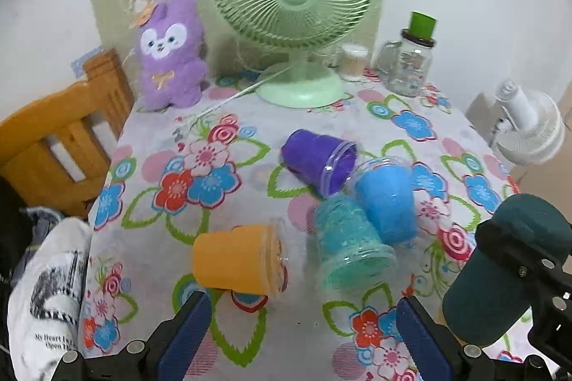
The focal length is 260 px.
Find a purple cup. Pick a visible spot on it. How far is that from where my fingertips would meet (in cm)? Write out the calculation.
Where the fingertips would meet: pixel (301, 291), depth ≈ 13.1 cm
Purple cup: pixel (321, 159), depth ≈ 27.5 cm
Forward = object depth − fingertip depth = 27.5 − 13.1 = 14.4 cm
Right of the fingertips ≈ 2.2 cm
Down from the fingertips ≈ -10.5 cm
Straight-line distance = √(forward² + right² + down²) = √(14.4² + 2.2² + (-10.5)²) = 18.0 cm
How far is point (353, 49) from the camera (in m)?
0.433
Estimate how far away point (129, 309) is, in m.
0.230
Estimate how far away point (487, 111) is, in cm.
73.7
